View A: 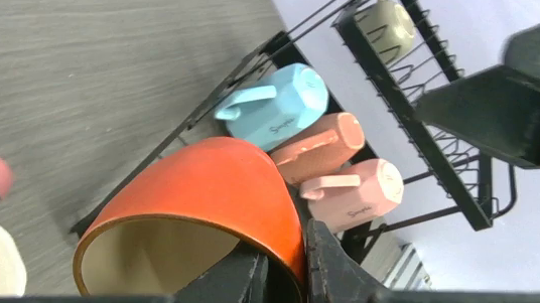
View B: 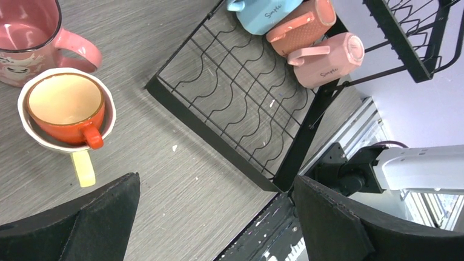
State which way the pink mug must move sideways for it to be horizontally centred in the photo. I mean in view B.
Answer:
Left.
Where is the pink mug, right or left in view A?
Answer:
Right.
